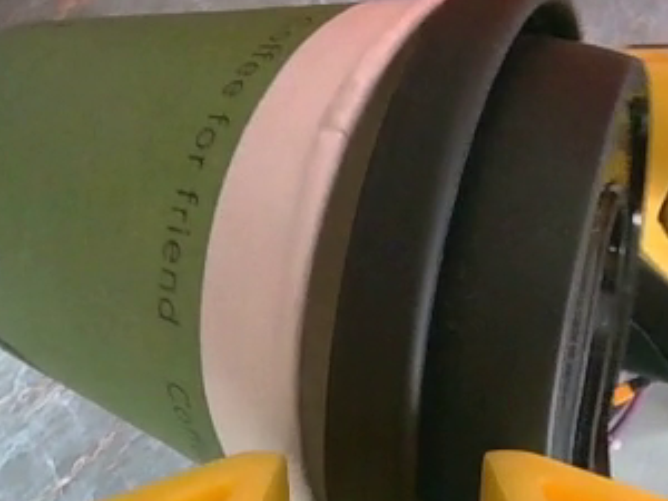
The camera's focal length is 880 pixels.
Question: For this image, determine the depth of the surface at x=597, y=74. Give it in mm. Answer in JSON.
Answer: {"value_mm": 100}

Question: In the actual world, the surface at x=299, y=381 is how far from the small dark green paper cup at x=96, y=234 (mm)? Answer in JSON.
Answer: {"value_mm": 37}

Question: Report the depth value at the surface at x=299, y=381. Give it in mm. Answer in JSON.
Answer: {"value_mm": 98}

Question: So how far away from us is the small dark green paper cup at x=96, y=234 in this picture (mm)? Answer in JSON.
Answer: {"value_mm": 117}

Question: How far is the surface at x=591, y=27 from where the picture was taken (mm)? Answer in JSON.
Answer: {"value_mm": 433}

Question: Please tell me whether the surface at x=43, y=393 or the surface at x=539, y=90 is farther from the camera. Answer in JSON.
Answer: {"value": "surface at x=43, y=393"}

